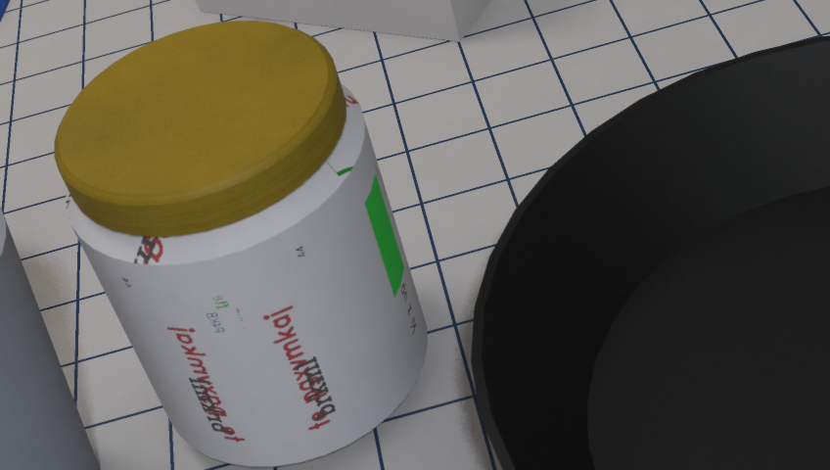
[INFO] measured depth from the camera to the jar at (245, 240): 373 mm.
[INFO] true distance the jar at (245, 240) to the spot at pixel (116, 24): 316 mm.
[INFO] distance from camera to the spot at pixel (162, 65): 411 mm.
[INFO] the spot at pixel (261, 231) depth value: 374 mm.
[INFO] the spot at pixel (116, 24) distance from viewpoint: 659 mm.
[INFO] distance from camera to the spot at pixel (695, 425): 409 mm.
